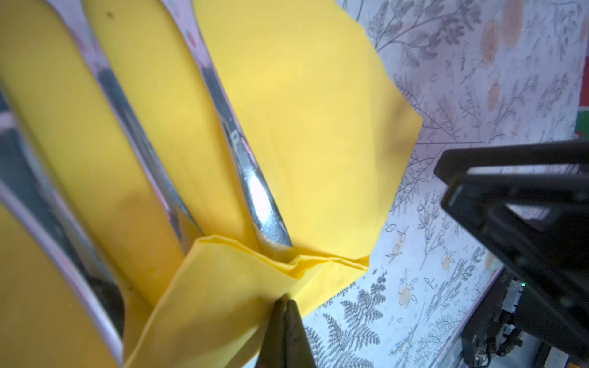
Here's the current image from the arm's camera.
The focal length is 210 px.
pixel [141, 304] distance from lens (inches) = 2.7
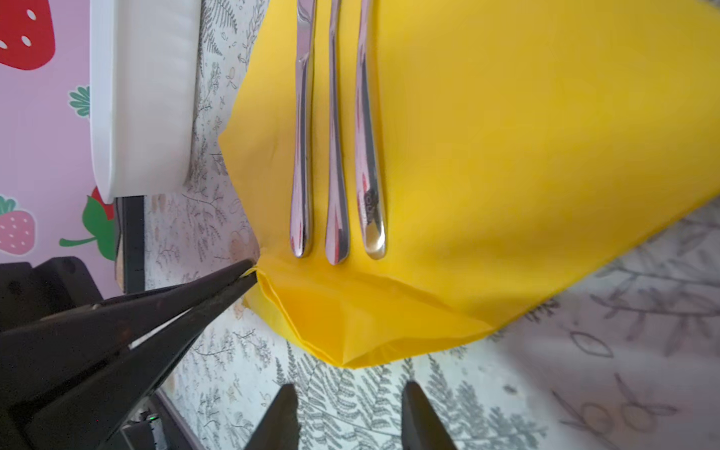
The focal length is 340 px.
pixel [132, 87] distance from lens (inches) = 10.0
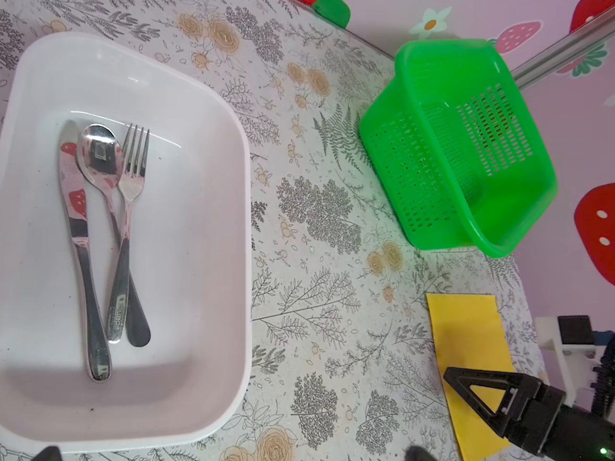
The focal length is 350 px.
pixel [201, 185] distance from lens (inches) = 12.9
